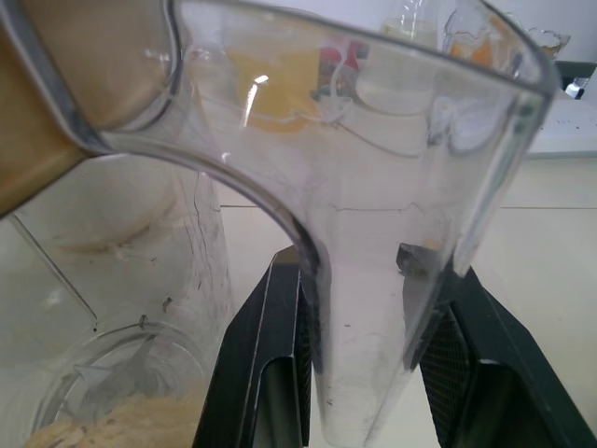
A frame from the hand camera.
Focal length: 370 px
* **range to the surface at x=18, y=139 (centimetres):** 6.5
* **range to the surface at x=275, y=275 (centimetres):** 7.0
* **range to the surface at x=440, y=339 (centimetres):** 6.6
* **range to the surface at x=230, y=351 (centimetres):** 6.0
* **range to the surface at x=361, y=430 (centimetres):** 9.6
* **range to the surface at x=520, y=356 (centimetres):** 6.1
